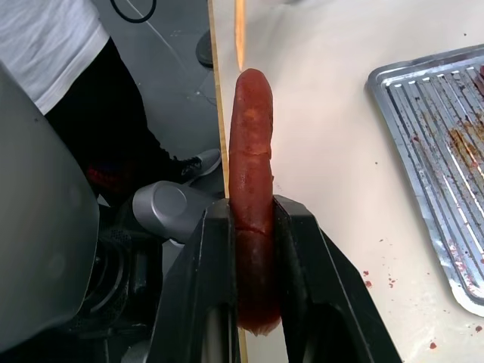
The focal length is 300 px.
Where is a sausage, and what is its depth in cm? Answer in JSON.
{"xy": [251, 126], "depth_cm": 9.8}
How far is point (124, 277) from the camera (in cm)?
33.5
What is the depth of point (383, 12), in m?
0.35
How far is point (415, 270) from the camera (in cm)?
21.5
